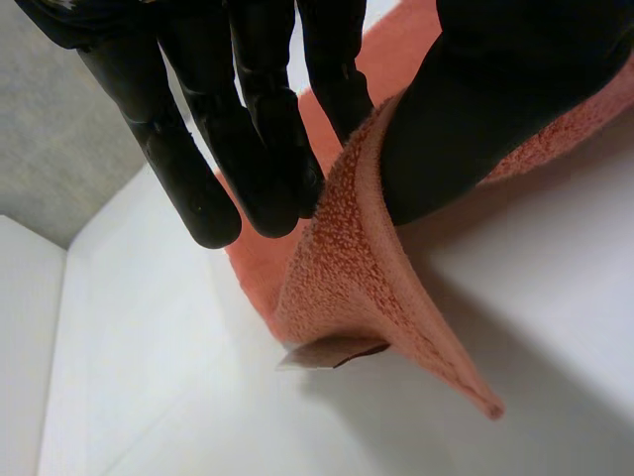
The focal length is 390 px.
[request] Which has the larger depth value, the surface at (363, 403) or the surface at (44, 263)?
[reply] surface at (44, 263)
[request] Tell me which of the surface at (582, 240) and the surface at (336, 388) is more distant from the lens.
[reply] surface at (336, 388)
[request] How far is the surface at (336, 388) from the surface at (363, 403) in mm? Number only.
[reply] 18
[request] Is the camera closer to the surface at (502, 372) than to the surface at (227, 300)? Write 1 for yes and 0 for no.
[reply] 1
